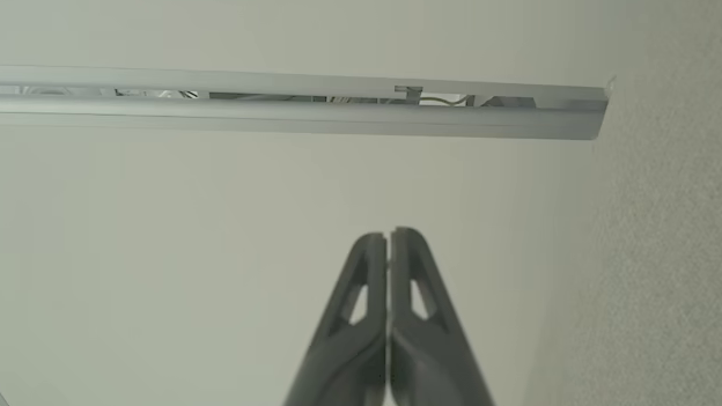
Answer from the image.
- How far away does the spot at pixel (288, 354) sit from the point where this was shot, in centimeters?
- 98.0 cm
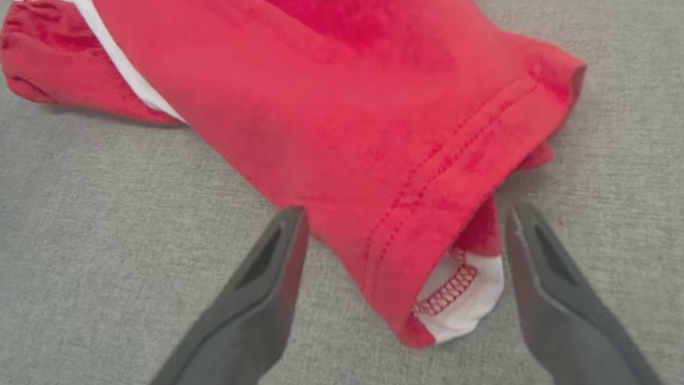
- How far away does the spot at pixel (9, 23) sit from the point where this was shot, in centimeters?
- 24.0 cm
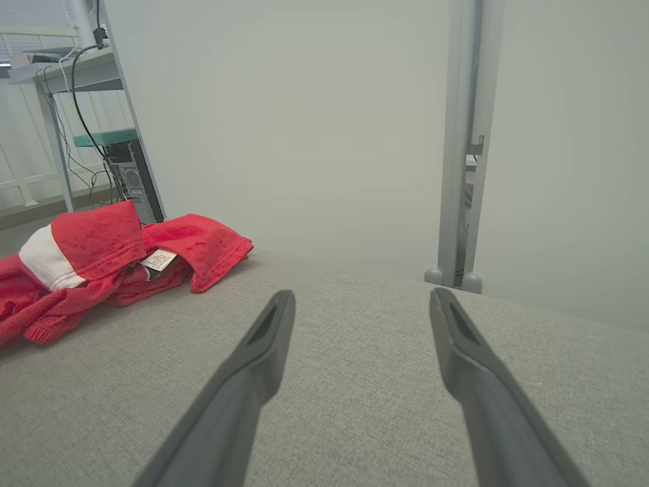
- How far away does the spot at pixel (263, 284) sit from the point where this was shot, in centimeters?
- 40.2 cm
